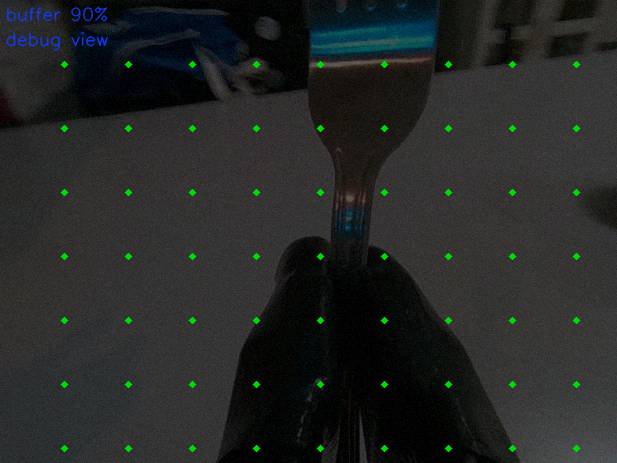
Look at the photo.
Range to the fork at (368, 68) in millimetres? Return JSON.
{"answer_mm": 95}
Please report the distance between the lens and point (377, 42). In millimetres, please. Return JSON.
{"answer_mm": 94}
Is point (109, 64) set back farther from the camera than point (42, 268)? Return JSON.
{"answer": true}
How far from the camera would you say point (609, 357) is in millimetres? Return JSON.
{"answer_mm": 214}
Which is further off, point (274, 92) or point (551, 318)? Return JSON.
{"answer": "point (274, 92)"}
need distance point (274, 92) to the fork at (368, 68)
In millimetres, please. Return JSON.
{"answer_mm": 942}
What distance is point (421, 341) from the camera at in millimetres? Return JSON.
{"answer_mm": 62}
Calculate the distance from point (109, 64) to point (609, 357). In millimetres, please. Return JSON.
{"answer_mm": 777}
